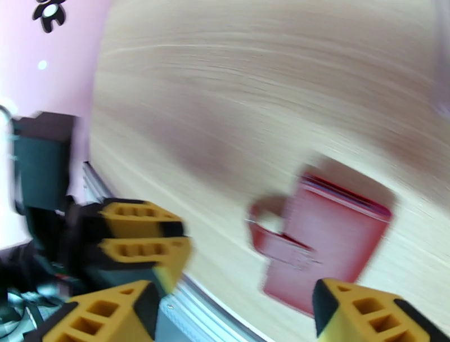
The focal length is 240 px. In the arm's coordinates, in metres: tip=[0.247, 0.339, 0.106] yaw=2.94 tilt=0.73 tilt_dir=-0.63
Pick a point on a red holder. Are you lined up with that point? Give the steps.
Red holder: pixel (334, 227)
Where the gripper would land if it went straight down: (312, 229)
Error right in the image: about 0.015 m
Error up in the image: about 0.005 m
Image right, in the arm's axes = (cos(yaw), sin(yaw)) = (cos(2.94), sin(2.94)) = (-0.980, 0.200)
Image up, in the arm's axes = (-sin(yaw), cos(yaw)) = (-0.200, -0.980)
Move = error right * image right + error up * image up = 0.015 * (-0.980, 0.200) + 0.005 * (-0.200, -0.980) = (-0.016, -0.002) m
Goal = tip + move = (0.247, 0.339) + (-0.016, -0.002) = (0.231, 0.337) m
Length of the move = sqrt((-0.016)^2 + (-0.002)^2) = 0.016 m
Lined up (within 0.02 m)? 0.016 < 0.02, so yes
